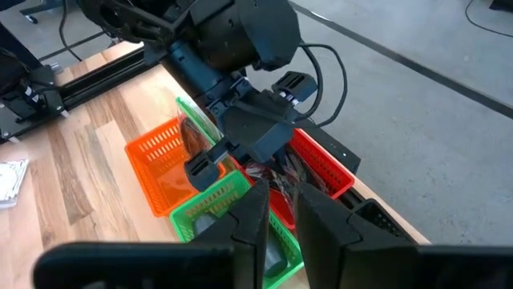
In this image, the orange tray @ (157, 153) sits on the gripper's left.
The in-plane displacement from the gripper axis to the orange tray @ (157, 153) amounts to 18cm to the left and 12cm down.
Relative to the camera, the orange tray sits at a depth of 45cm.
